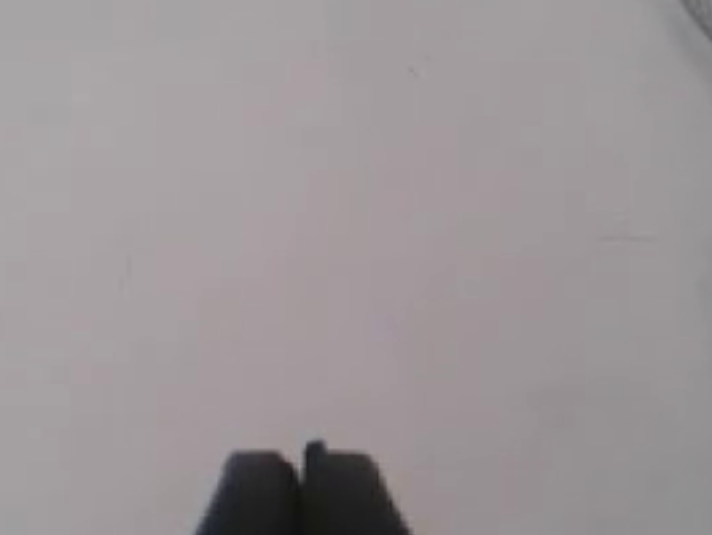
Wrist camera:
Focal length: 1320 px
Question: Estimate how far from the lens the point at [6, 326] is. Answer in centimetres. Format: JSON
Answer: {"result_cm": 32.4}

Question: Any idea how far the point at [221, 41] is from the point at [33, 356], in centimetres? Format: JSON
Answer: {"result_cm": 14.8}

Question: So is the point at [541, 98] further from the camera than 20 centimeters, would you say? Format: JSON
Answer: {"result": true}

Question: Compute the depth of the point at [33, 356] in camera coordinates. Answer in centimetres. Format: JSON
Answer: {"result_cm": 31.7}

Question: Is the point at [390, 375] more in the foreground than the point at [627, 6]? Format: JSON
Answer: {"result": true}

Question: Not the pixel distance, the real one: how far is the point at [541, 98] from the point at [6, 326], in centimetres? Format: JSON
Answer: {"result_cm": 18.0}

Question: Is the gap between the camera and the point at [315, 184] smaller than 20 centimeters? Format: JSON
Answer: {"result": false}

